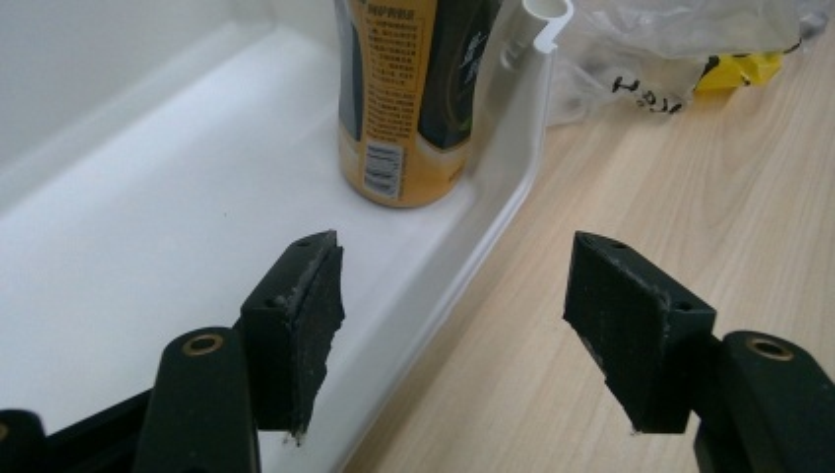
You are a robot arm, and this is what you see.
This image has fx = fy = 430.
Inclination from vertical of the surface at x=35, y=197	89 deg
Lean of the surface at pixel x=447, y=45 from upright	1 deg
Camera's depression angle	61 deg
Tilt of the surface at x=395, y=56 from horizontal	88 deg
